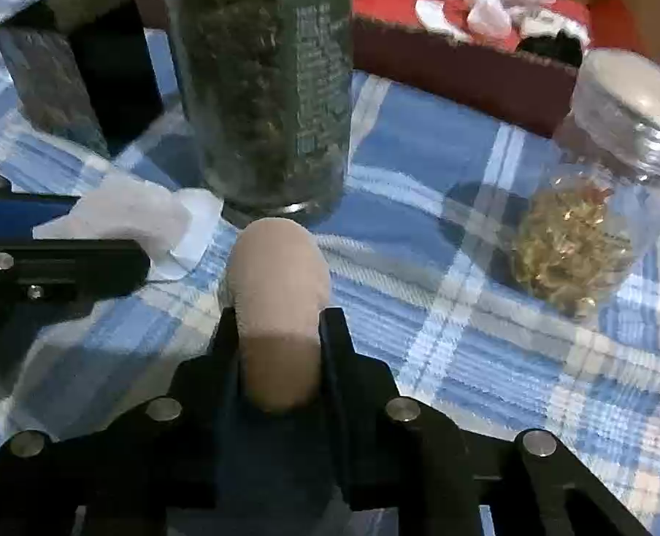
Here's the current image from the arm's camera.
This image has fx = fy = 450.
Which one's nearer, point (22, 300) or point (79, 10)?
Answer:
Point (22, 300), by the look of it.
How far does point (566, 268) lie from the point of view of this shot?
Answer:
It's 12.6 centimetres away.
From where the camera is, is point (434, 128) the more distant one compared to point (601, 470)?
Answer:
Yes
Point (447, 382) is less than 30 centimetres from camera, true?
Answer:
Yes
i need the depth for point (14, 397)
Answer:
About 11.3 centimetres.
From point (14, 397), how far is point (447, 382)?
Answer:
Roughly 13.2 centimetres.
